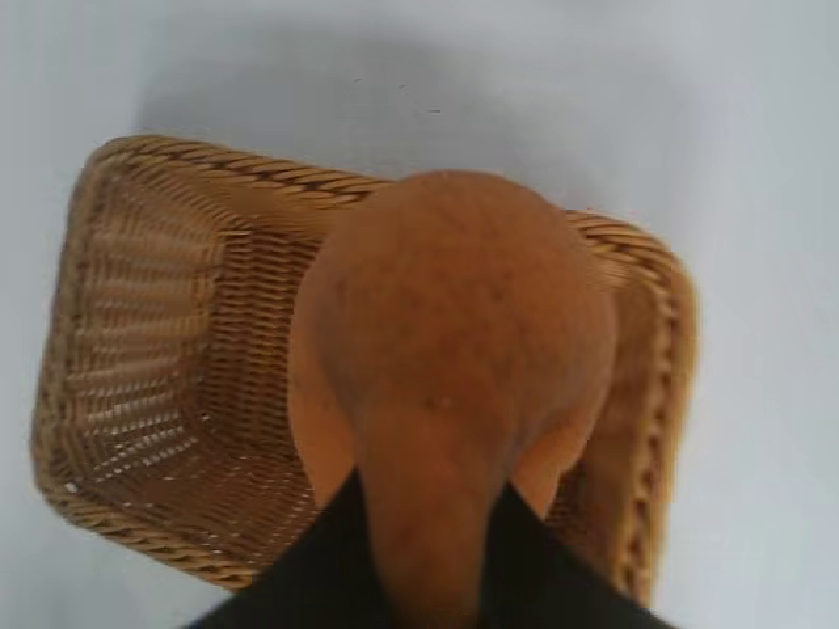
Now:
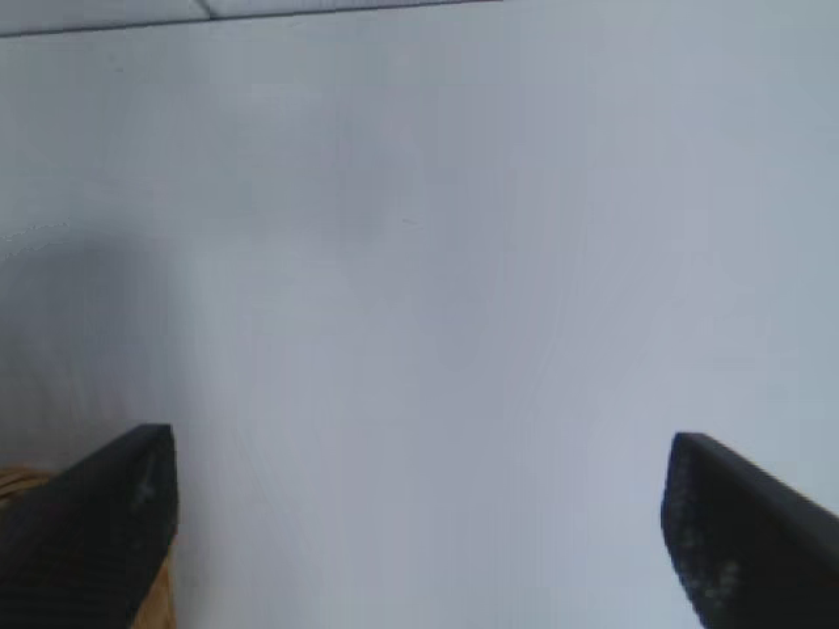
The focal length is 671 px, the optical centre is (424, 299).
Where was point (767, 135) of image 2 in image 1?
out of view
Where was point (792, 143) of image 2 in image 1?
out of view
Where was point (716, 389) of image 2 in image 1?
out of view
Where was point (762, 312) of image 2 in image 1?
out of view
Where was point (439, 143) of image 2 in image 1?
out of view
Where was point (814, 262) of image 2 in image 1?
out of view
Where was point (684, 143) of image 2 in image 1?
out of view
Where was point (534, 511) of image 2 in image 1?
out of view
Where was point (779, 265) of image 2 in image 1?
out of view
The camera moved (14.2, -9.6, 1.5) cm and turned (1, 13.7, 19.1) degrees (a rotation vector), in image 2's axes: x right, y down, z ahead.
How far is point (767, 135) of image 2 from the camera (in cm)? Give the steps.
In image 1: out of view, so can't triangulate
Depth by eye ≈ 32.3 cm
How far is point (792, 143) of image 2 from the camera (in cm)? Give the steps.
In image 1: out of view, so can't triangulate
Depth by eye ≈ 32.2 cm
